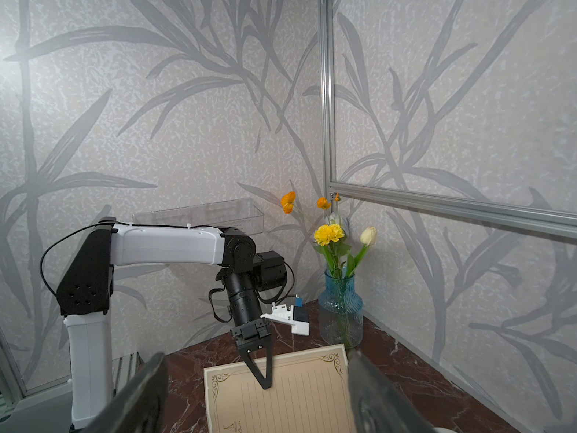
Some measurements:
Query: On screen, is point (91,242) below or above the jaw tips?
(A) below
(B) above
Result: (B) above
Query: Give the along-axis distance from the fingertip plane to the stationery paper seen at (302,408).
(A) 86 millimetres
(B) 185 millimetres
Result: (B) 185 millimetres
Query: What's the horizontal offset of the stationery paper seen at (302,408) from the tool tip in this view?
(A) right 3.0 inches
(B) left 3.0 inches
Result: (A) right 3.0 inches
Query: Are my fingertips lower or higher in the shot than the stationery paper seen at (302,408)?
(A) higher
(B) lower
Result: (A) higher
